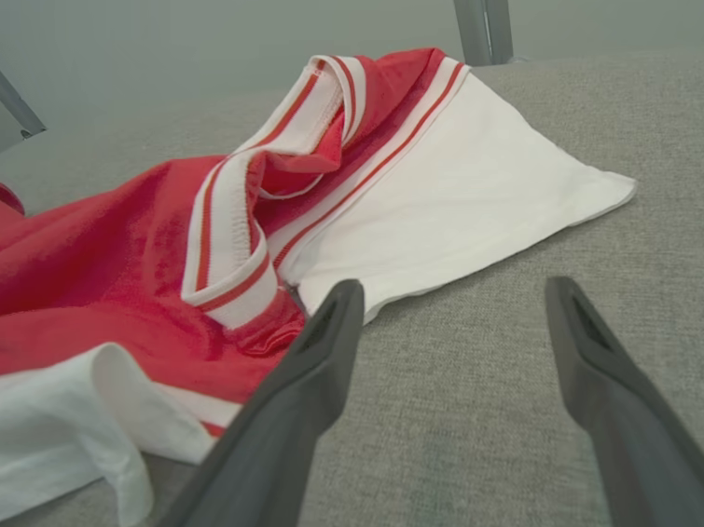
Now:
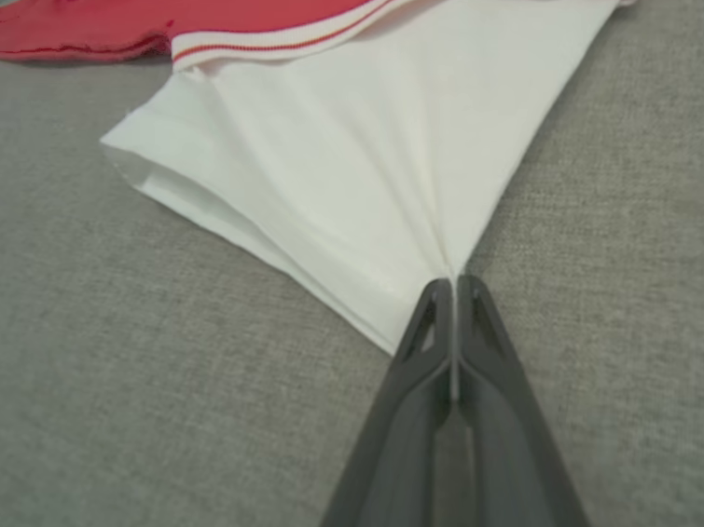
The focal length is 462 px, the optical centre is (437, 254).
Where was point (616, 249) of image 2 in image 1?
[465, 449]
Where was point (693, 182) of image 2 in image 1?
[520, 395]
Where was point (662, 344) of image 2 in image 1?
out of view
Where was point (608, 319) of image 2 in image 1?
[454, 507]
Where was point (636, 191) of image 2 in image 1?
[482, 401]
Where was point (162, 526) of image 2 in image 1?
out of view
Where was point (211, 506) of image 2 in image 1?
out of view
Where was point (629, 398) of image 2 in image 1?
out of view
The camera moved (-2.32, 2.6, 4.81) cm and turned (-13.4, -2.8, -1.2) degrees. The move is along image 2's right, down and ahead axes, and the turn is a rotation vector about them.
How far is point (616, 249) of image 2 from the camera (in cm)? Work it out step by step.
In image 1: (465, 449)
Lens distortion: small
Without the rotation = (465, 449) rotated by (13.4, 2.8, 1.2) degrees = (482, 332)
Parallax in x = 482 - 616 = -134 px
Pixels from centre = 482 - 437 = 45 px
Depth = (focal length × move right - pixels from centre × move ahead) / parallax = (462 × (-2.32) - 45 × 4.81) / (-134) = (-1071.84 - 216.45) / (-134) = -1288.29 / (-134) = 9.6 cm
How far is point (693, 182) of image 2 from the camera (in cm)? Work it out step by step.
In image 1: (520, 395)
Lens distortion: small
Without the rotation = (520, 395) rotated by (13.4, 2.8, 1.2) degrees = (538, 285)
Parallax in x = 538 - 693 = -155 px
Pixels from centre = 538 - 437 = 101 px
Depth = (focal length × move right - pixels from centre × move ahead) / parallax = (462 × (-2.32) - 101 × 4.81) / (-155) = (-1071.84 - 485.81) / (-155) = -1557.65 / (-155) = 10.0 cm
